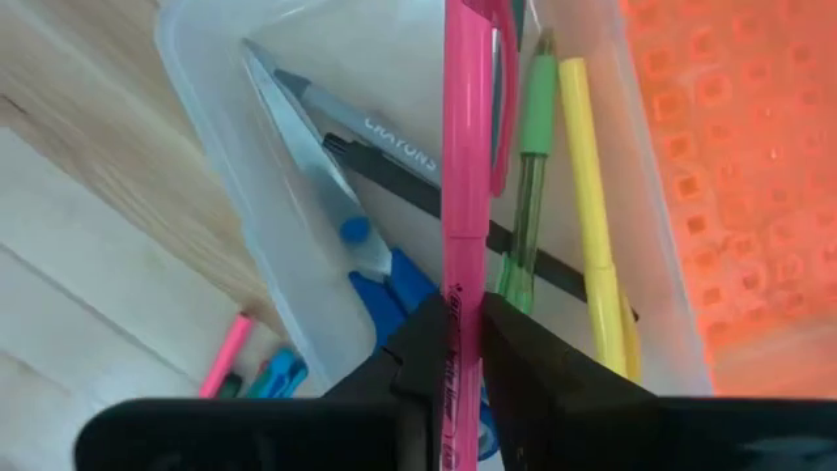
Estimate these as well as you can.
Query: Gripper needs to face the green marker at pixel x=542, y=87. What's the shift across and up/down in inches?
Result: 1 inch right, 2 inches up.
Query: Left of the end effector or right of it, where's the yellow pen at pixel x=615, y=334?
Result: Right.
